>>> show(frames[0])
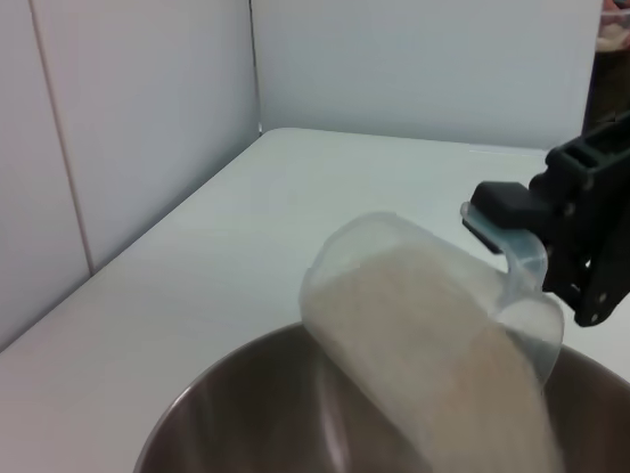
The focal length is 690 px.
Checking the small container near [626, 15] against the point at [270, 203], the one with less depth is the point at [270, 203].
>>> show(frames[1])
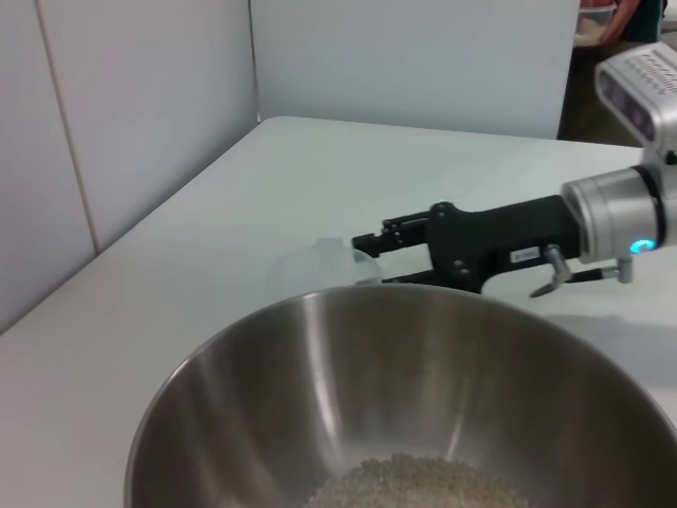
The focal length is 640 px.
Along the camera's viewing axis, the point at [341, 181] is 671mm out.
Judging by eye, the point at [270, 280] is 516mm from the camera.
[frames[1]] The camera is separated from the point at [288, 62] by 819mm.
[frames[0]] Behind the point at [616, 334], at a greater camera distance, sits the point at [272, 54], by 365mm.
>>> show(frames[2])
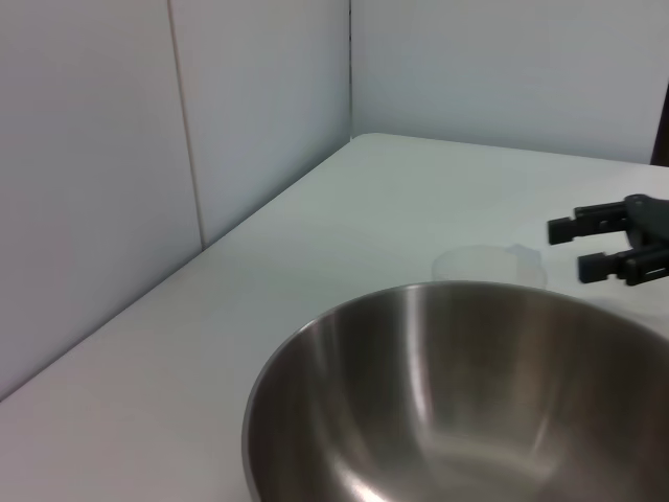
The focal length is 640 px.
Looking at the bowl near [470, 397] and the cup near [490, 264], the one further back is the cup.
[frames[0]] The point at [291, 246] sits 600mm from the camera.
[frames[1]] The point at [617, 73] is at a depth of 373mm.
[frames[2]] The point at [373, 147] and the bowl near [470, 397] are 501mm apart.
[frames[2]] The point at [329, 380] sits 339mm from the camera.
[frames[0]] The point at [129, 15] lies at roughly 586mm from the camera.
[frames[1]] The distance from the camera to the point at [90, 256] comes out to 555mm.
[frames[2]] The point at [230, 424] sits 401mm from the camera.
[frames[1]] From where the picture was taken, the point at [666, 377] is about 412mm away.
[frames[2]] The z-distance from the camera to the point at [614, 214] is 456mm.
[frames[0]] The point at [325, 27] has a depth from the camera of 801mm.
